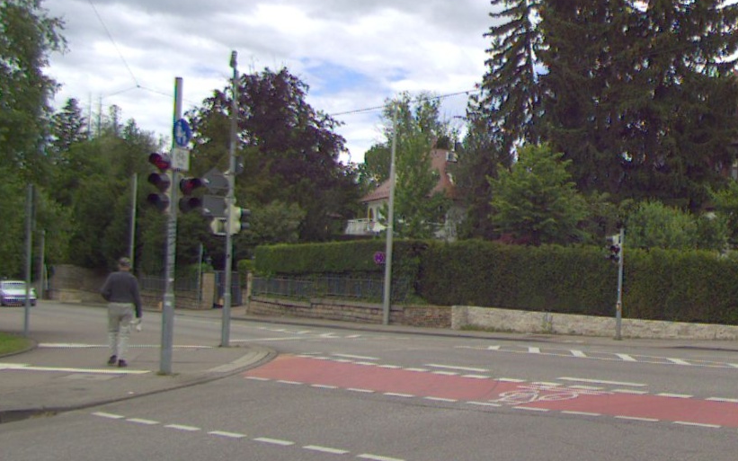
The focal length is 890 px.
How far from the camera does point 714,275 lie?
2668 centimetres

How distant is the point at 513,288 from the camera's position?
3176 cm

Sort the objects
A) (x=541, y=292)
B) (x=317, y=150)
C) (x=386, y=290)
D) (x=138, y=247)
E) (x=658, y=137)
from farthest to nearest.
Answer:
(x=317, y=150)
(x=138, y=247)
(x=658, y=137)
(x=386, y=290)
(x=541, y=292)

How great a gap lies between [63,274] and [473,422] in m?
77.5

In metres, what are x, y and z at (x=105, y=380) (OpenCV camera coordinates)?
(-3.35, 1.90, 12.28)

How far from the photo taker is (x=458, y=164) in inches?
2591

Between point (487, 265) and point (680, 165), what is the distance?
14.2 metres

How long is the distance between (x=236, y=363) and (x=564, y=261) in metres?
18.1

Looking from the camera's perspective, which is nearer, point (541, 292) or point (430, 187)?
point (541, 292)

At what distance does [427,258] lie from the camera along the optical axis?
34.7 meters

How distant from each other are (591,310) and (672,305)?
285 centimetres

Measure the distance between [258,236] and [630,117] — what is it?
22740mm

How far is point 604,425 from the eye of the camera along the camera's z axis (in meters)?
8.26

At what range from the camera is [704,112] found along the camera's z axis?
42.3 m

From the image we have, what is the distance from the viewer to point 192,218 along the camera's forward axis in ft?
178

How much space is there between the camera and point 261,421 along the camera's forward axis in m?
9.14

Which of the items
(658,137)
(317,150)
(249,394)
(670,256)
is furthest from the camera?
(317,150)

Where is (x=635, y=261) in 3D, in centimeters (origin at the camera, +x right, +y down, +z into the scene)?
(887, 97, 2852)

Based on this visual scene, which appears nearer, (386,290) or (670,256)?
(670,256)

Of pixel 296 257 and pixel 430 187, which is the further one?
pixel 430 187

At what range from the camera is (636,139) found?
40.2 metres

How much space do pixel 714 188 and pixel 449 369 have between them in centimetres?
2594

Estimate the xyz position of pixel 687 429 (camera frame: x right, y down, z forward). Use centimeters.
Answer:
(298, 180, 791)
